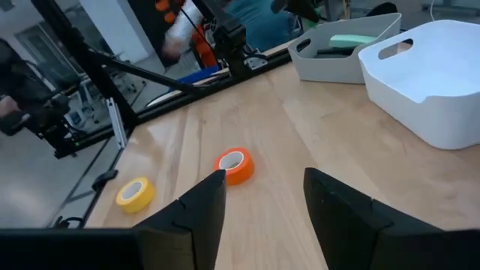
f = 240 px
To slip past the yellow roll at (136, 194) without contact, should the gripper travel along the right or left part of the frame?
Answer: Right
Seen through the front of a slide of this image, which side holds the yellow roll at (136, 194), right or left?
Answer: Left
